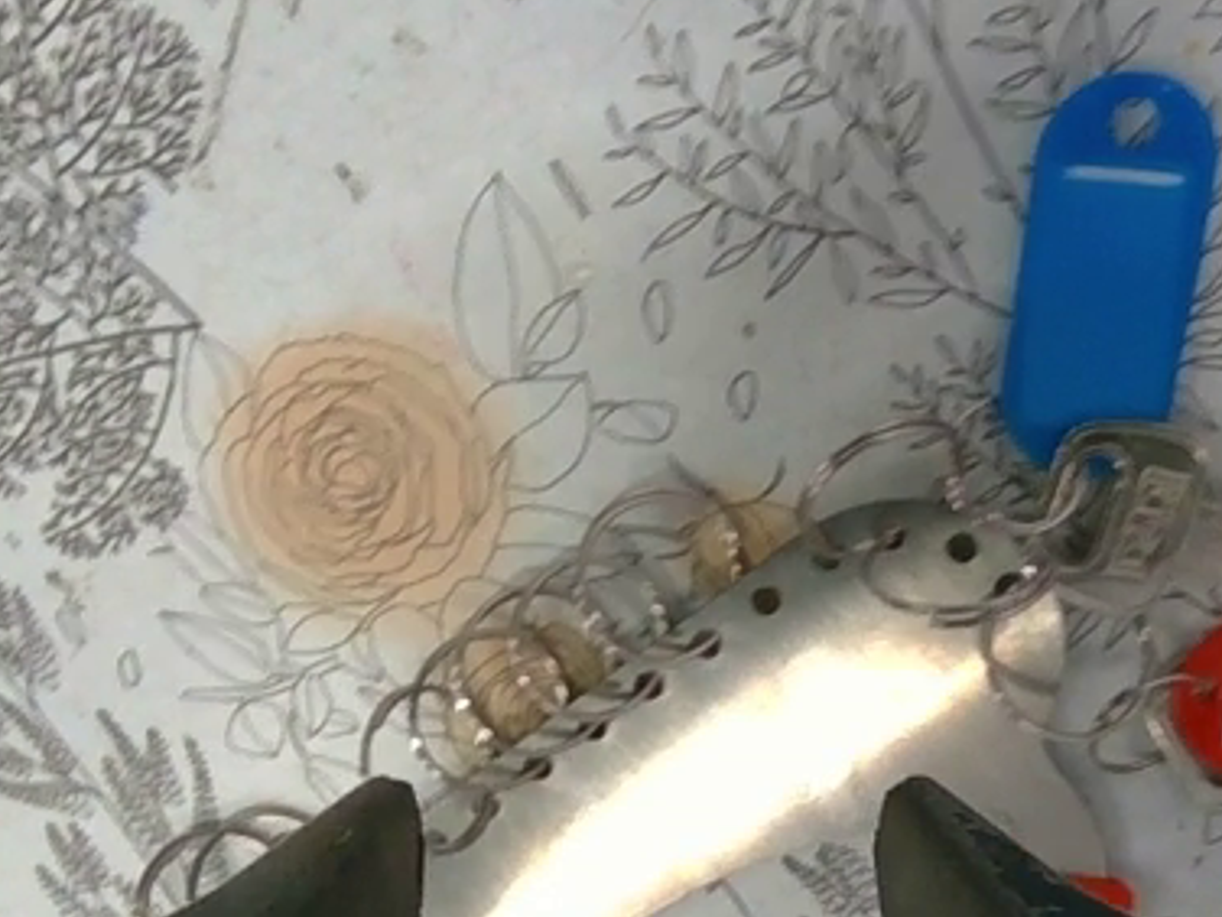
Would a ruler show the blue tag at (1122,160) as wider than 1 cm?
yes
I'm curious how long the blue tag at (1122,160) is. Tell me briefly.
Around 4.1 cm, longest side.
